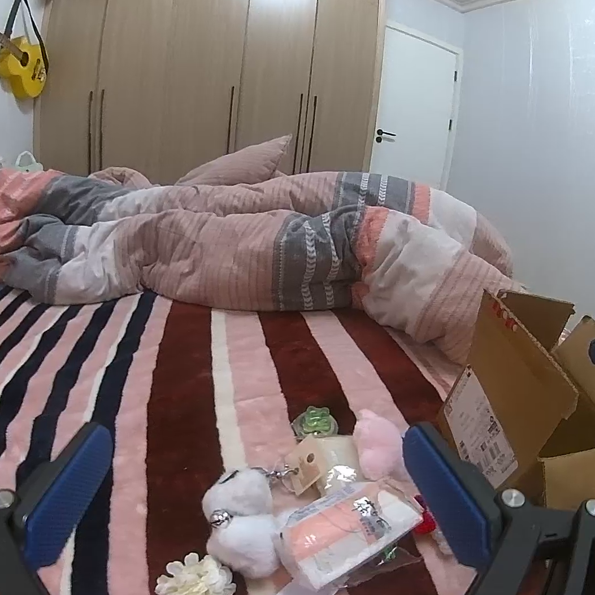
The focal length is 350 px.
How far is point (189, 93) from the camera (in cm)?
168.6
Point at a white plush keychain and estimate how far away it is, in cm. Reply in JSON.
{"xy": [240, 524], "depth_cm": 21.8}
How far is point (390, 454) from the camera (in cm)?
26.5
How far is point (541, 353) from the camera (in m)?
0.204
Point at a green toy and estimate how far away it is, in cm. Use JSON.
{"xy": [316, 422], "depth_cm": 35.5}
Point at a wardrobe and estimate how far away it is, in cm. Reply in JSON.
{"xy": [215, 55], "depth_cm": 157.2}
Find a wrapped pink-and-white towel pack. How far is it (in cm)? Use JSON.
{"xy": [347, 532], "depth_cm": 20.8}
